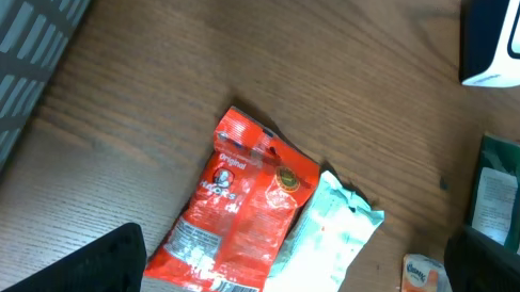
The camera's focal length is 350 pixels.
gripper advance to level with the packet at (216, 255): 5.7 inches.
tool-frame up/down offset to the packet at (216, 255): Down: 6.4 inches.
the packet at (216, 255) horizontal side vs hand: Left.
